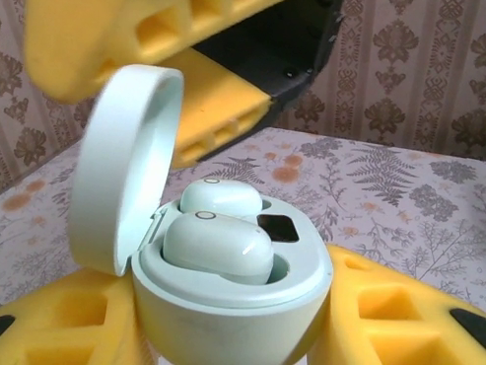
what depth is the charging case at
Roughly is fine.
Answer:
2 inches.
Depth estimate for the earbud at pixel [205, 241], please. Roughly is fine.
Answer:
3 inches.
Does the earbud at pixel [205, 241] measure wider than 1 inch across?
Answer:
No.
